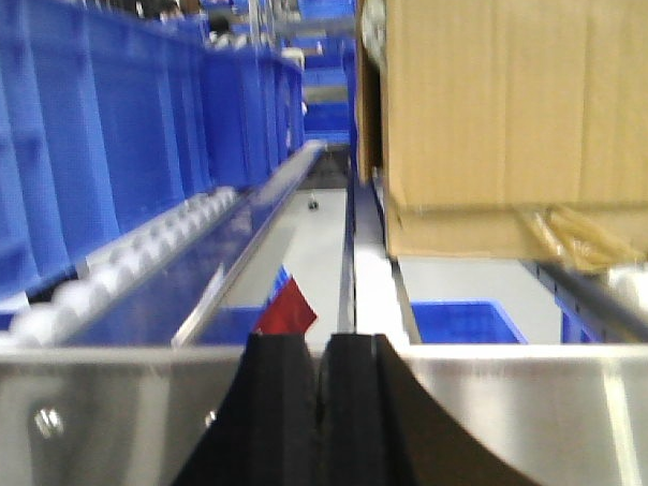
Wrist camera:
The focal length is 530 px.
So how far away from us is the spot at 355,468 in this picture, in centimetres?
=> 8 centimetres.
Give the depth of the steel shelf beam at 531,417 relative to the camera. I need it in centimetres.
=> 16 centimetres.
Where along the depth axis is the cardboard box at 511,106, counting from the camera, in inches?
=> 12 inches.
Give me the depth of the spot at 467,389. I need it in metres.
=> 0.16 metres.
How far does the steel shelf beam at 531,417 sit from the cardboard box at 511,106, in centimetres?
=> 20 centimetres.
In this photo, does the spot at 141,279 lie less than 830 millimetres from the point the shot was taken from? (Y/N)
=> Y.
